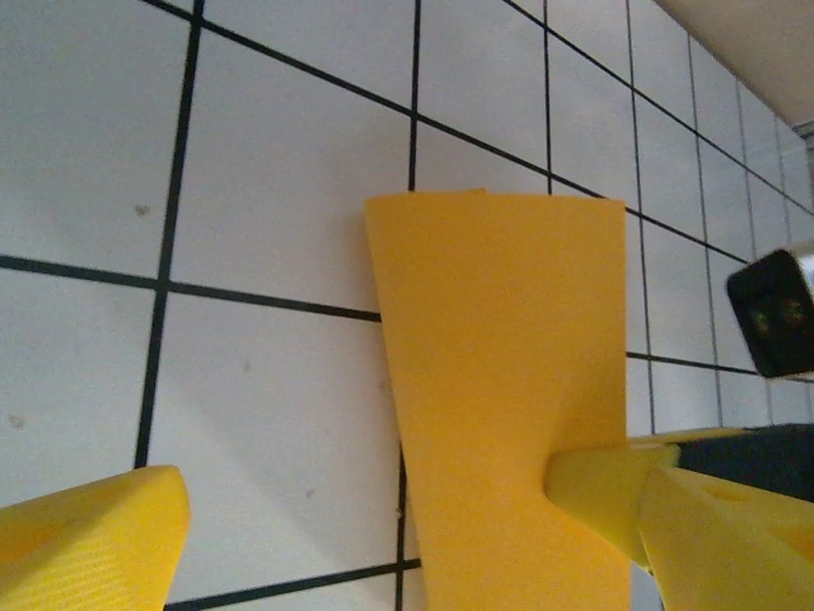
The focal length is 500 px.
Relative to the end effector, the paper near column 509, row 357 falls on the right.
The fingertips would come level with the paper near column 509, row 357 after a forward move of eighty-seven millimetres.
